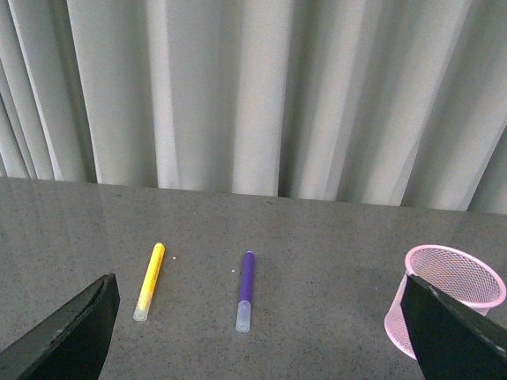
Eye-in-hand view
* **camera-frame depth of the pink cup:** 382 millimeters
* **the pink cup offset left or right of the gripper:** Right 247 millimeters
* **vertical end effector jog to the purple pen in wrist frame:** Down 236 millimeters
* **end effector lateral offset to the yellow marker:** Left 103 millimeters
